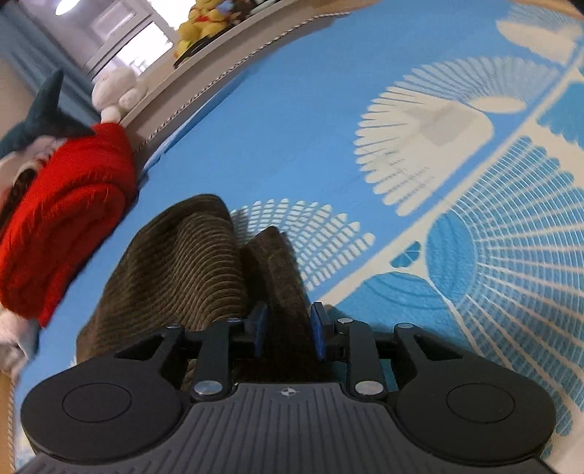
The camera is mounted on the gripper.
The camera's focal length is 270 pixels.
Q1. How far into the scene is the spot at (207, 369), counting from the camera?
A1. 6.4 cm

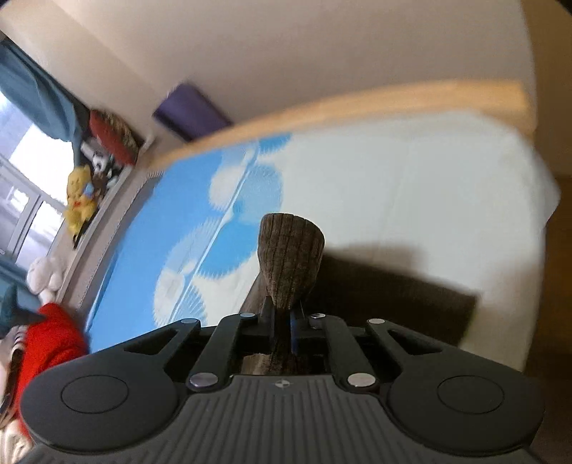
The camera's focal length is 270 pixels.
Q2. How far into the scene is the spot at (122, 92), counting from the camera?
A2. 104.9 cm

